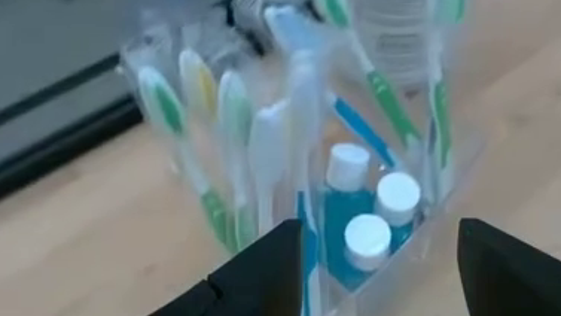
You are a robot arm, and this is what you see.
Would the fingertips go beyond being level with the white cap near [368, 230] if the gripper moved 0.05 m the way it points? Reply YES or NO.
NO
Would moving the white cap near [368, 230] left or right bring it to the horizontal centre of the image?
left
